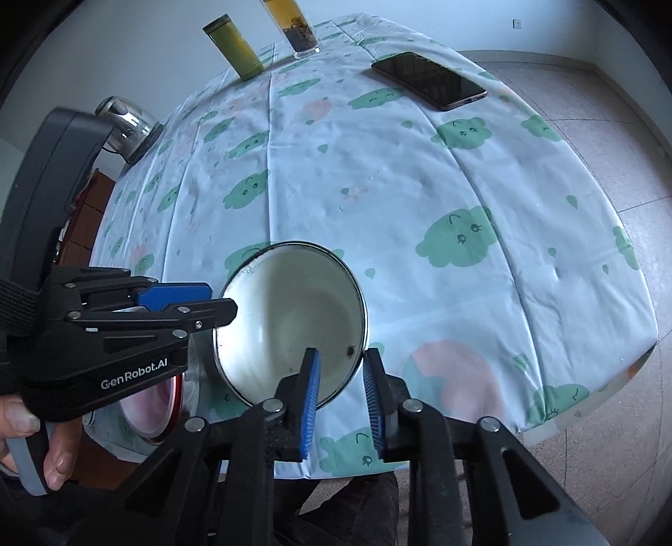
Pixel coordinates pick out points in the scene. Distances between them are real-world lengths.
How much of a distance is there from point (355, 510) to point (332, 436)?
33.5 centimetres

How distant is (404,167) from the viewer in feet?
0.673

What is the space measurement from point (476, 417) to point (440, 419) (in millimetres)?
97

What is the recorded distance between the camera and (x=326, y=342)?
0.173 metres

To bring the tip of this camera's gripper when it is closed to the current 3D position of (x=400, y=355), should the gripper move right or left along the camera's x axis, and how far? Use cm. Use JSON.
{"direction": "right", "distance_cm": 4.0}

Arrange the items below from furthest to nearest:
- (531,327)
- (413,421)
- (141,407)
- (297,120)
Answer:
1. (297,120)
2. (141,407)
3. (531,327)
4. (413,421)

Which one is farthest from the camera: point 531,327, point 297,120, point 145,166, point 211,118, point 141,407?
point 145,166

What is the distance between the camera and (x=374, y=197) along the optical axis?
0.676 ft

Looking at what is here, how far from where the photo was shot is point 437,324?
0.532 feet

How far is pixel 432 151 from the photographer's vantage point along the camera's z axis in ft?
0.659

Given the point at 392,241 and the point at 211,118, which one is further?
the point at 211,118

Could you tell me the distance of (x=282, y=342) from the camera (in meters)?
0.181

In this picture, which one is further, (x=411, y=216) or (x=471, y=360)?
(x=411, y=216)

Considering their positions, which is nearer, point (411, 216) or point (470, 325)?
point (470, 325)

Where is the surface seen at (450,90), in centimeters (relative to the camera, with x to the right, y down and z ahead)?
(12.9, -22.9, 21.1)

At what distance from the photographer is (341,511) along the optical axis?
328 millimetres

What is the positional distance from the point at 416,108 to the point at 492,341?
0.802 feet

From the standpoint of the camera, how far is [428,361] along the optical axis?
157 mm

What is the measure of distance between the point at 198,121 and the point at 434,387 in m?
0.631

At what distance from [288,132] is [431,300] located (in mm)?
261

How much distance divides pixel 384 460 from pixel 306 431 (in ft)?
0.088

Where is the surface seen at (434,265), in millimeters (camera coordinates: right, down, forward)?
(67, -17, 174)

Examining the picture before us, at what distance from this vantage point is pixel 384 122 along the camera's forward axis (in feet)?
0.753

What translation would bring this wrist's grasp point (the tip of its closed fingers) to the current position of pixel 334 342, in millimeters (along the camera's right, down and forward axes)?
(-4, -1, 41)

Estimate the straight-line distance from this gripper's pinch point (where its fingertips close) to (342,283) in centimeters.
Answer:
5.0

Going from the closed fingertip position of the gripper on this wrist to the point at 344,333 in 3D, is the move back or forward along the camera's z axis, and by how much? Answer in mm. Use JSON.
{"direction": "forward", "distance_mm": 39}

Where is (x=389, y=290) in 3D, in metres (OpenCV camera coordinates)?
(0.036, 0.000, 0.180)
